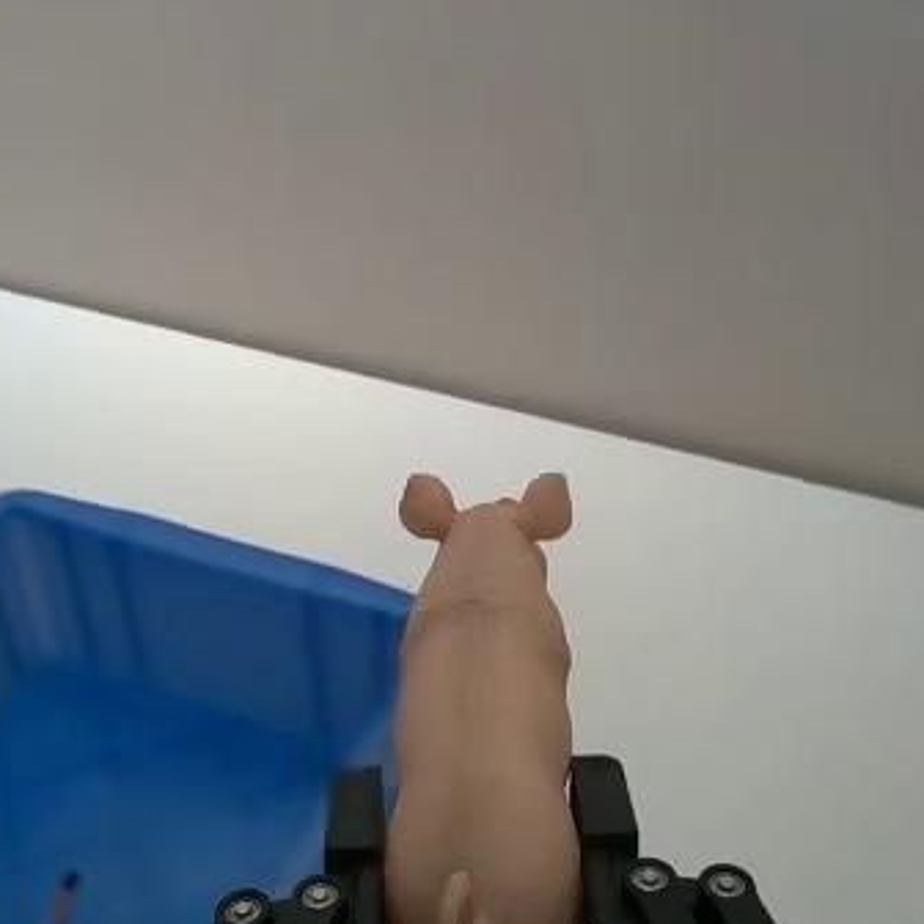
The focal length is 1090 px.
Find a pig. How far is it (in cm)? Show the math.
Location: (485, 840)
Edges: (397, 748), (570, 748)
Size in the image = 570 - 397 = 173 px
Actual size ~ 2.6 cm
Distance = focal length * actual size / size in the image = 1090 * 2.6 / 173 = 16.4 cm
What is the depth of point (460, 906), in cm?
14.9
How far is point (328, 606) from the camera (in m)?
0.34
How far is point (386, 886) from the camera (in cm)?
15.3
